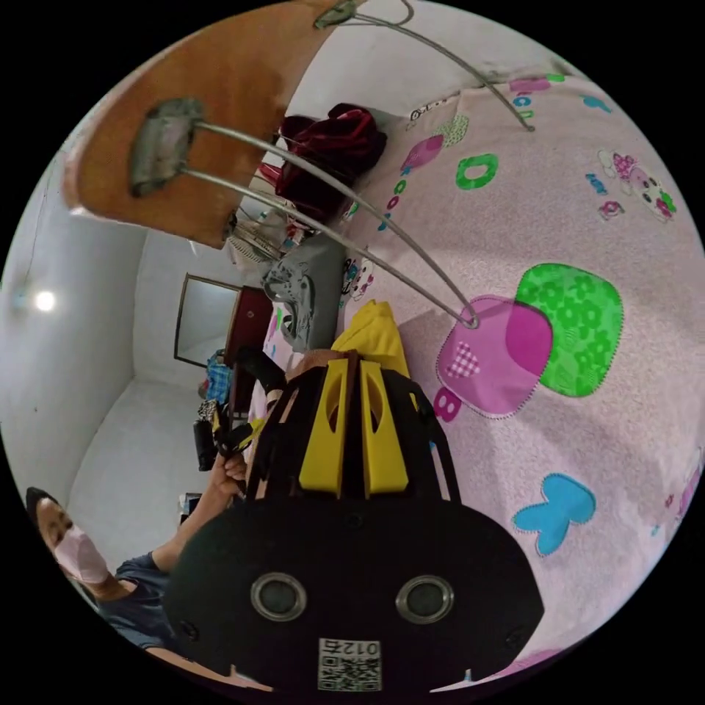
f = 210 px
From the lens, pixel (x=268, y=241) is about 28.7 in away.
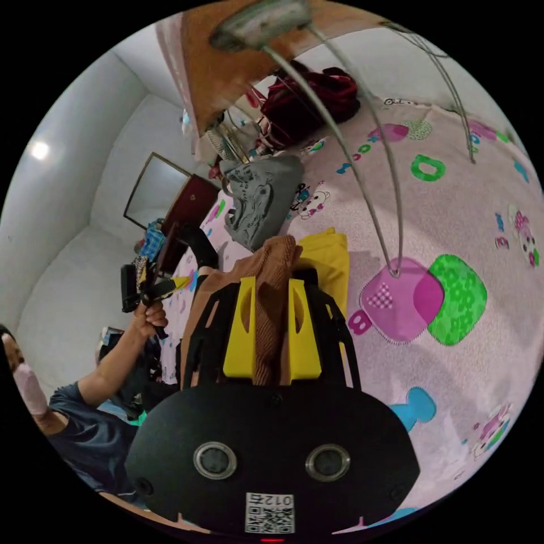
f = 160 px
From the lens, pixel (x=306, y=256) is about 12.7 in away.
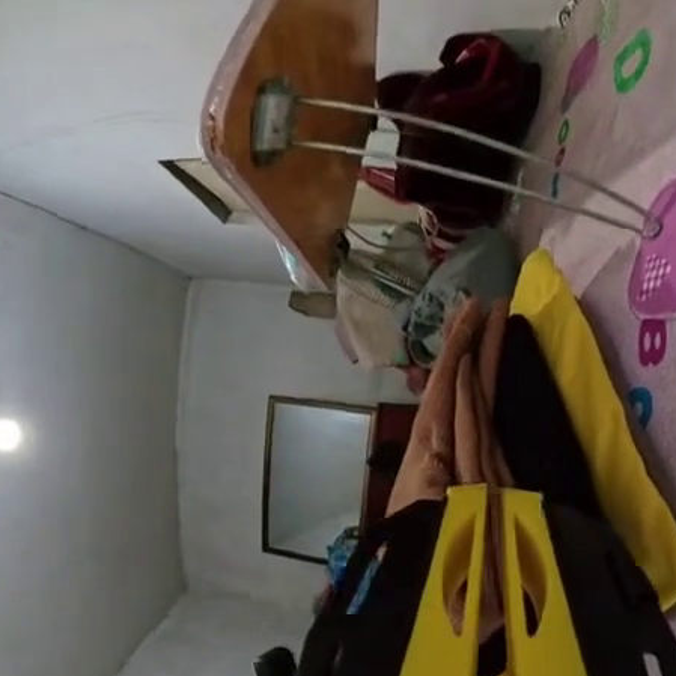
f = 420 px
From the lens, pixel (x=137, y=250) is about 176.5 in away.
